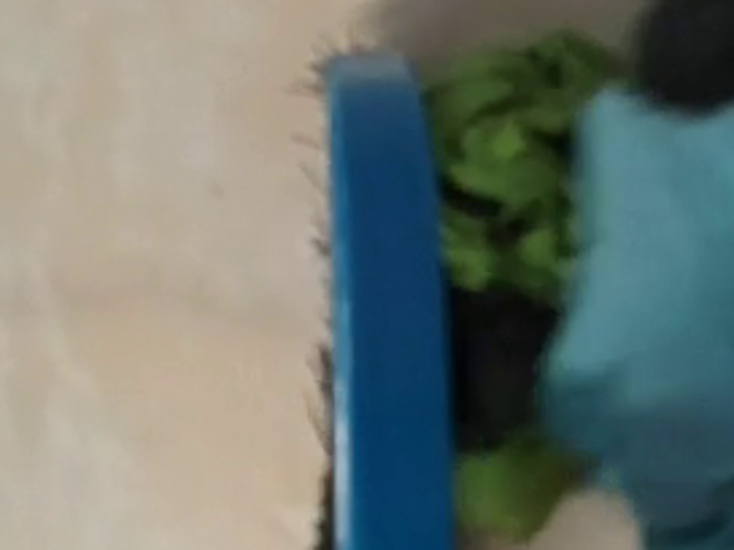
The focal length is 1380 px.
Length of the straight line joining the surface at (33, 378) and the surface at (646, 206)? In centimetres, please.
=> 14.8
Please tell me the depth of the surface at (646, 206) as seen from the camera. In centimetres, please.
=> 11.5
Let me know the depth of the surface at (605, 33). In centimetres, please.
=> 14.9
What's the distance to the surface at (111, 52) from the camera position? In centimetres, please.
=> 21.2
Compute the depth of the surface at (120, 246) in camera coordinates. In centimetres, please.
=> 21.5
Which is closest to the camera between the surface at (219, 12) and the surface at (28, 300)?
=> surface at (219, 12)
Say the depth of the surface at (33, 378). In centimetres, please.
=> 23.6
